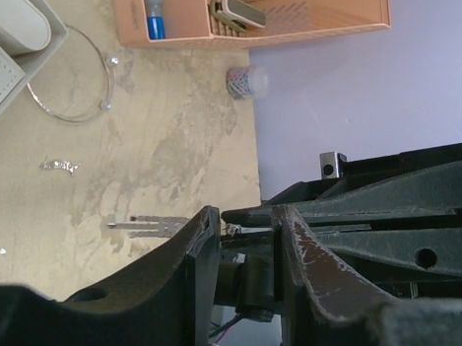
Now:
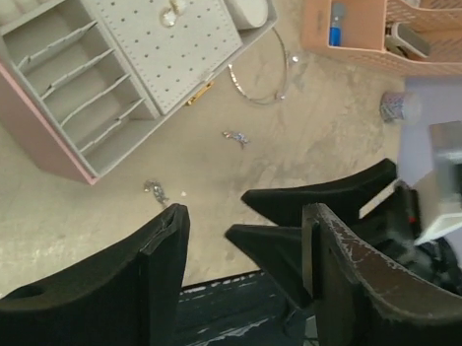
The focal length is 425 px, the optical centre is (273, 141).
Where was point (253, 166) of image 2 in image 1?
[90, 189]
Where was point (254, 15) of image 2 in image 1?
[31, 36]
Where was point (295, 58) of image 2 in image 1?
[114, 60]
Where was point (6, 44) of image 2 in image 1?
out of view
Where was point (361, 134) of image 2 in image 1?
[211, 119]
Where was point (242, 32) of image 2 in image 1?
[21, 57]
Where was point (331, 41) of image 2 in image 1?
[152, 34]
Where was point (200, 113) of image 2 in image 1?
[2, 153]
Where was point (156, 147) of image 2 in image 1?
out of view
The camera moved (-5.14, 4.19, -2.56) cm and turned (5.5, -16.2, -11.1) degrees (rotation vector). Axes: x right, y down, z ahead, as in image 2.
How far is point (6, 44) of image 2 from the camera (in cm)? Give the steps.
Match in image 1: out of view, so can't triangulate
Estimated depth ≈ 23.5 cm
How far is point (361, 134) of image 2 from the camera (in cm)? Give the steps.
Match in image 1: (211, 119)
Lens distortion: small
Corrected for the turn = (211, 119) rotated by (-5.5, 16.2, 11.1) degrees = (333, 160)
Shift in x = 333 - 361 = -28 px
Pixels from centre = 333 - 273 = 60 px
Depth = (focal length · move right - pixels from centre · move ahead) / shift = (425 · (-5.14) - 60 · (-2.56)) / (-28) = (-2184.5 - (-153.6)) / (-28) = -2030.9 / (-28) = 72.5 cm
